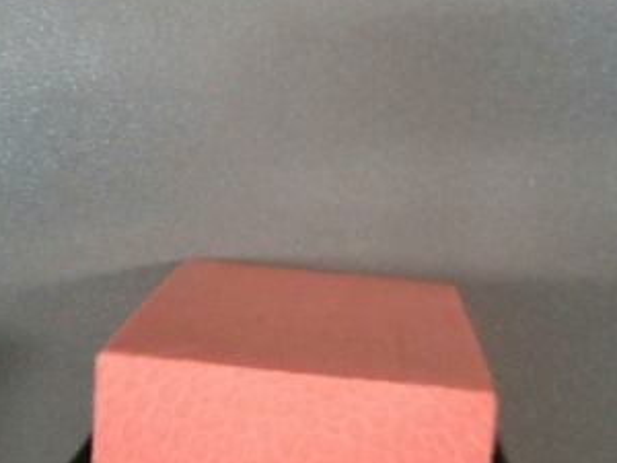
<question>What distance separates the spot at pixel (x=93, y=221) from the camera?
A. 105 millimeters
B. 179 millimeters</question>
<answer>B</answer>
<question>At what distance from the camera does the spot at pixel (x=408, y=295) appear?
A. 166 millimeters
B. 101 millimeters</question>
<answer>A</answer>
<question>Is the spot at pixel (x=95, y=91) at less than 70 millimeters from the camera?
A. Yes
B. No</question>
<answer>B</answer>
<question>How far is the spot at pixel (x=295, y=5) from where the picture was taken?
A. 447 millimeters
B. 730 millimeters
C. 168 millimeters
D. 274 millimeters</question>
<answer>C</answer>
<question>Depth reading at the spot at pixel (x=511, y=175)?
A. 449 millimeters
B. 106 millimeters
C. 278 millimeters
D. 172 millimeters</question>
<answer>D</answer>
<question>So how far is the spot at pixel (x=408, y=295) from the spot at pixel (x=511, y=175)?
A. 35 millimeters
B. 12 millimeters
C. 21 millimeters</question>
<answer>A</answer>
